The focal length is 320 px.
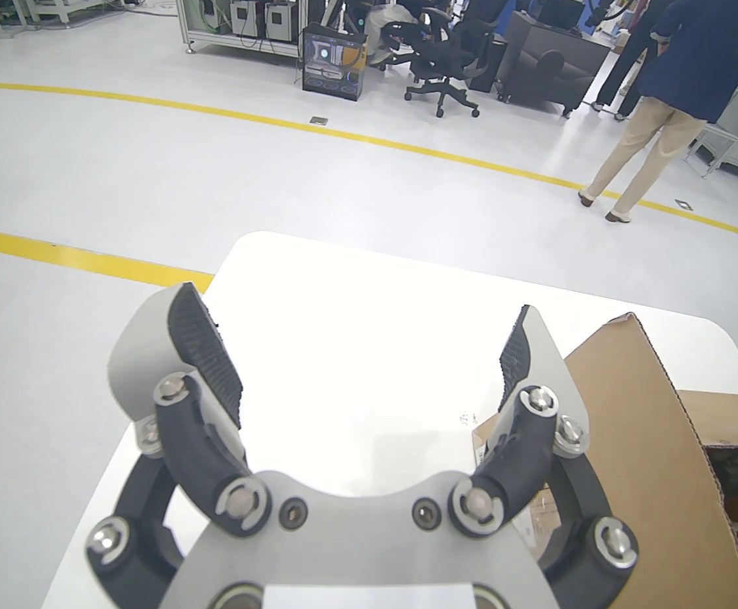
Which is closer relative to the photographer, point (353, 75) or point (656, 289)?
point (656, 289)

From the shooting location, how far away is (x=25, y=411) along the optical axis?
859mm

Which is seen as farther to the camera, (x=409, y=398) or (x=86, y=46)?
(x=86, y=46)

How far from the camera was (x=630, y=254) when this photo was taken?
5.712 ft

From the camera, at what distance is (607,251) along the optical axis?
172.7 cm

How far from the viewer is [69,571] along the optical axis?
26.7cm

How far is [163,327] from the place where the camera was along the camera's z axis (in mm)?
86

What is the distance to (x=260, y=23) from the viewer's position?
2518 millimetres

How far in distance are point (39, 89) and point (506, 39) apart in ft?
13.167

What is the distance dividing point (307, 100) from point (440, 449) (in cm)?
266.7

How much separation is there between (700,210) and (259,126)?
3.329 meters

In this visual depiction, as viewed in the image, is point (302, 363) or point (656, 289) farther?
point (656, 289)

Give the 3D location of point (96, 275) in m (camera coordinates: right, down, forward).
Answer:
(-1.072, -0.113, 1.165)

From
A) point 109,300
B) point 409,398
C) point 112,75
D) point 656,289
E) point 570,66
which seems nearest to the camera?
point 409,398

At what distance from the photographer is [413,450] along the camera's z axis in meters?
0.388

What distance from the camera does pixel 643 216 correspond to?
202.1 cm

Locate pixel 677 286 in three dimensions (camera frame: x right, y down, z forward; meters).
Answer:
(1.698, -0.096, 1.647)

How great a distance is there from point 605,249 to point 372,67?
8.806 ft

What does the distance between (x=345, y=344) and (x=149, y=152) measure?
192.8 centimetres

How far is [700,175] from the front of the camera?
2724mm

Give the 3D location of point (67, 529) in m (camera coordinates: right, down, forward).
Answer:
(-0.767, 0.574, 0.726)

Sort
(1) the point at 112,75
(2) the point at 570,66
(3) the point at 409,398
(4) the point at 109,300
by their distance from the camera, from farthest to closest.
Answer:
1. (2) the point at 570,66
2. (1) the point at 112,75
3. (4) the point at 109,300
4. (3) the point at 409,398

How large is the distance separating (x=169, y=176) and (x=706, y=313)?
2913 mm
